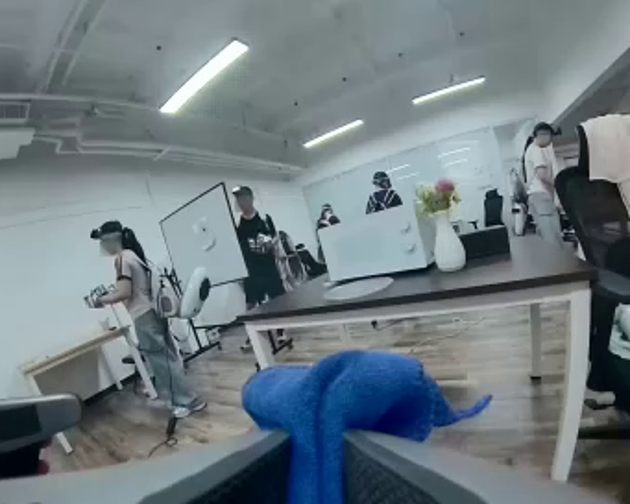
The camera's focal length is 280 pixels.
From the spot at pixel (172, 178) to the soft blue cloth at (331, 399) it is 4.73 m.
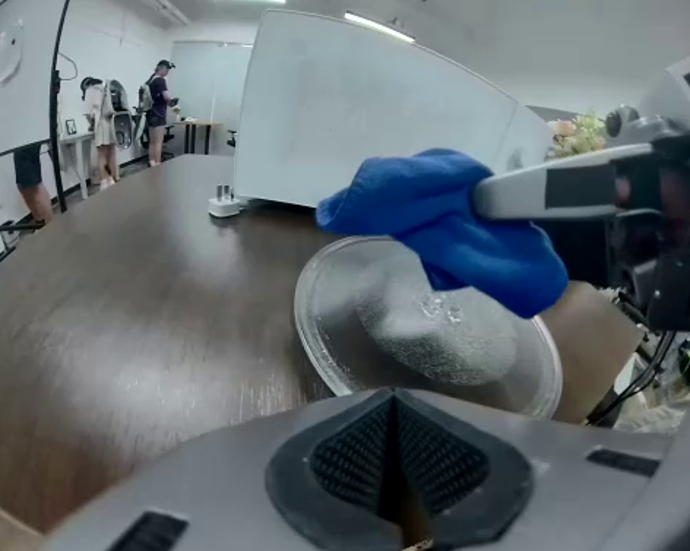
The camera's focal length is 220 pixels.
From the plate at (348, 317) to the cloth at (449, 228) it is 0.10 m.
